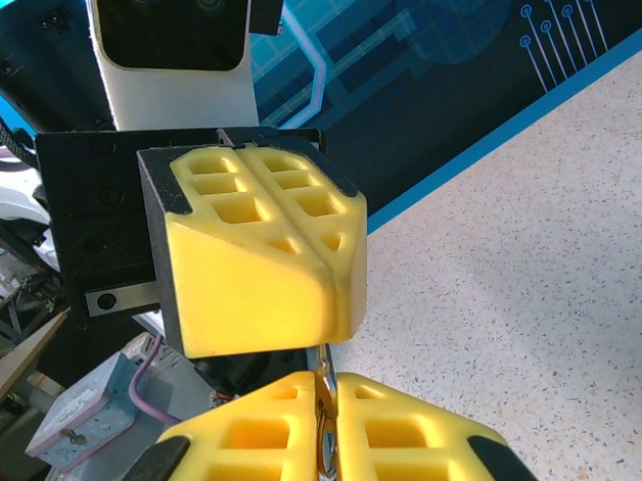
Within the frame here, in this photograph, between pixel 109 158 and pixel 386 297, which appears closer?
pixel 109 158

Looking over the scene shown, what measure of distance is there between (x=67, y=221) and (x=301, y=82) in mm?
576

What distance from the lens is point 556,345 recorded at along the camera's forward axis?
0.33 metres

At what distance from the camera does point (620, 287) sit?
33.3 centimetres

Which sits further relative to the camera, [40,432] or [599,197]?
[40,432]

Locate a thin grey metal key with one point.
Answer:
[323,420]

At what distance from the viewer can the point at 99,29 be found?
0.387 feet

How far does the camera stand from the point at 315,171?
0.12 meters

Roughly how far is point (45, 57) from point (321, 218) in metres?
0.15

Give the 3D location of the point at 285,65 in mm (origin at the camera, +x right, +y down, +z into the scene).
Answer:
(-55, -274, 628)

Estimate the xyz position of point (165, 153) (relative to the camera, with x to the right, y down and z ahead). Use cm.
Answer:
(-4.2, -2.4, 10.9)

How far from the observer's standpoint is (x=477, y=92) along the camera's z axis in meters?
0.68

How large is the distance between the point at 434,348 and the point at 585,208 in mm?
220

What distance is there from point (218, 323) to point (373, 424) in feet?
0.12

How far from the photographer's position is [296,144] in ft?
0.42

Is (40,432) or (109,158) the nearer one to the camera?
(109,158)

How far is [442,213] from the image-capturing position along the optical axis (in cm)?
58.6

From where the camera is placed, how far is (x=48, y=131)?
17.7 cm
